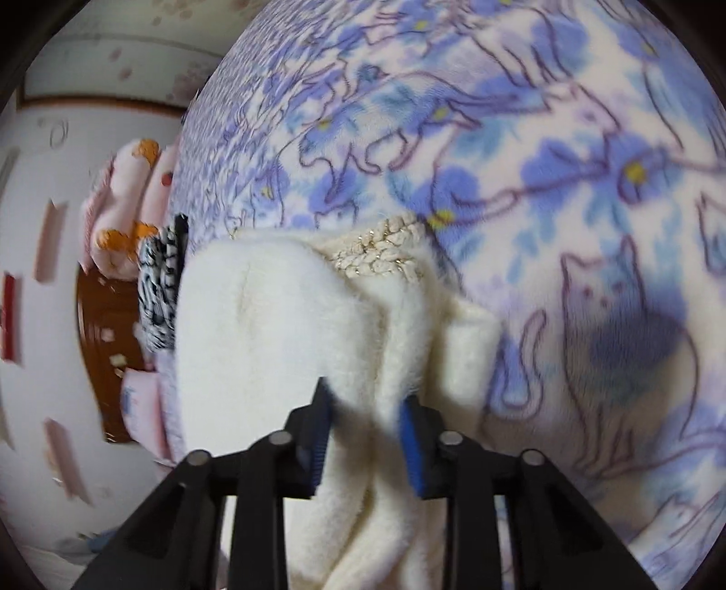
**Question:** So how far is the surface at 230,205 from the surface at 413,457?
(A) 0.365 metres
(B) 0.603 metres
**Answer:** A

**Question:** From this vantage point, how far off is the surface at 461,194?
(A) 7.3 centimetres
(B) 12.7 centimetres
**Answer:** B

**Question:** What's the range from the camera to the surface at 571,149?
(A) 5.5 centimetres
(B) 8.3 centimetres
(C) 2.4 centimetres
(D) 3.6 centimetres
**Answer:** B

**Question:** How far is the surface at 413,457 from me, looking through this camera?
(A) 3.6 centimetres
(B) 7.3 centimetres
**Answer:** B

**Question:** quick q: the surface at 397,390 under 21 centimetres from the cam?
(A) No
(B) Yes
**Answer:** B

